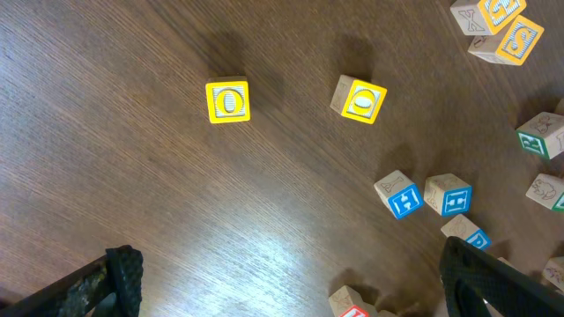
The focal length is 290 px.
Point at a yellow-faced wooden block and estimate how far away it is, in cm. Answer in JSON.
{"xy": [226, 88], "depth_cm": 20.7}
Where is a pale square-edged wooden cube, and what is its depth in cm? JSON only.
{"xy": [447, 195], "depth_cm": 27.8}
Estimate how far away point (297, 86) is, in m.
0.245
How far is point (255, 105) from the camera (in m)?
0.246
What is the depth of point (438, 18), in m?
0.240
